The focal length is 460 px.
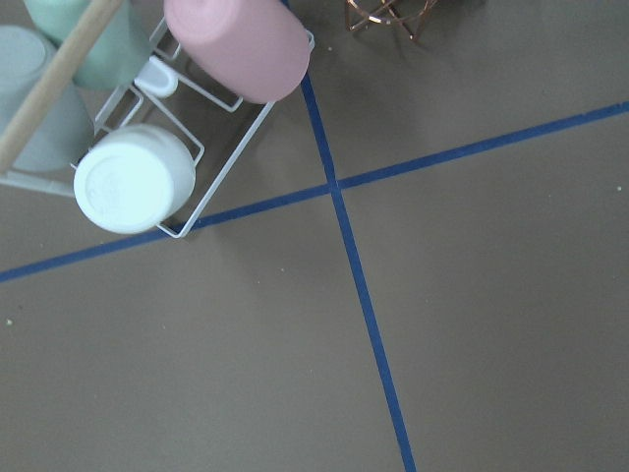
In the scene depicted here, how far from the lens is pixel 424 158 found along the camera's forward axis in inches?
16.47

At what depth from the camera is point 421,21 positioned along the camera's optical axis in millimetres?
417

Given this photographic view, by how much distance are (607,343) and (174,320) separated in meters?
0.397

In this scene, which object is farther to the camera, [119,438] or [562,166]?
[119,438]

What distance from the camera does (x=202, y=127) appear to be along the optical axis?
430mm

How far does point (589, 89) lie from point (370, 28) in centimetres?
20.5

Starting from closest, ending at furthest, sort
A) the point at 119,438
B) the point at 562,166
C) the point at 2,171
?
the point at 2,171 → the point at 562,166 → the point at 119,438

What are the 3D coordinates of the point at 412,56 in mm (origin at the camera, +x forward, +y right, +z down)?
(419, 89, -167)

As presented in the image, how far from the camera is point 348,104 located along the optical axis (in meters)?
0.423

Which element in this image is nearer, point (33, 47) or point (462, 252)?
point (33, 47)

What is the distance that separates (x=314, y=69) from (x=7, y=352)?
404 mm

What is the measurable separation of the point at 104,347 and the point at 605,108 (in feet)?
1.684

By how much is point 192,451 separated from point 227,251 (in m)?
0.194

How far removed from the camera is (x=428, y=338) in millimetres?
419

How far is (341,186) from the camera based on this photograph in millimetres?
423

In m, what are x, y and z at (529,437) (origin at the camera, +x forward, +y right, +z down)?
(0.414, 0.194, 0.180)

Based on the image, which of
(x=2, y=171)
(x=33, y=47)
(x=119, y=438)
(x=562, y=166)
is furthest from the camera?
(x=119, y=438)

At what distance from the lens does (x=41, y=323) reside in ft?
1.453

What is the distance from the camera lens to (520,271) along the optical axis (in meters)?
0.413

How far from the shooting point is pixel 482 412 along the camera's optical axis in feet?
1.366

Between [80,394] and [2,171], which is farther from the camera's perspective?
[80,394]

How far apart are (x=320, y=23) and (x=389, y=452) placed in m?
0.403

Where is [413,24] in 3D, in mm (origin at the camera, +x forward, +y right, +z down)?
(419, 90, -197)
